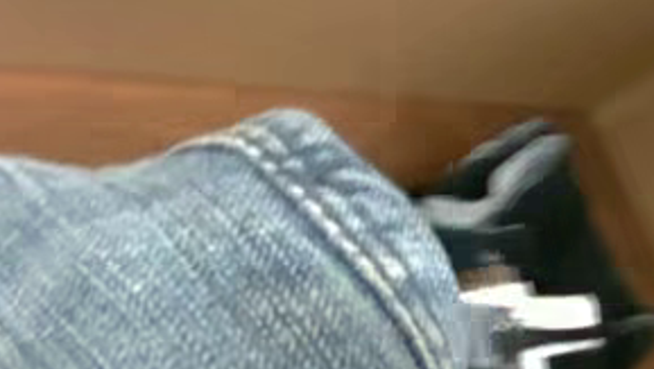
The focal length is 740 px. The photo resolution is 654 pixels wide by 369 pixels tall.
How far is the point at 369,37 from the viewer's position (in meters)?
0.656

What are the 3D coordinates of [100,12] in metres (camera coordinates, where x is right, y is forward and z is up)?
(-0.156, 0.533, 0.118)

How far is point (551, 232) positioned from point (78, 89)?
0.424m

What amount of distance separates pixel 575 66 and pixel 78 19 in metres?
0.534

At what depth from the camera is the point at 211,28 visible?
0.583 m

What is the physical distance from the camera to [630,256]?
33.12 inches

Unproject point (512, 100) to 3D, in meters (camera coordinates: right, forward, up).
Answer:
(0.218, 0.857, 0.097)

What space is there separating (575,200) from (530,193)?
56 millimetres

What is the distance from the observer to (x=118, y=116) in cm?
59.2

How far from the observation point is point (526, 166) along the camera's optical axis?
0.667 metres

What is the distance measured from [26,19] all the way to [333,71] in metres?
0.274

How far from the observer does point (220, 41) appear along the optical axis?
60.2 centimetres

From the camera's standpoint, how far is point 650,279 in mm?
840

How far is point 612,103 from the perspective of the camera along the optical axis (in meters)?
0.917

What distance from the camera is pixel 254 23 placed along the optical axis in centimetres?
59.2

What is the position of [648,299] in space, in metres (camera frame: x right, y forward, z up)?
(0.370, 0.813, -0.133)
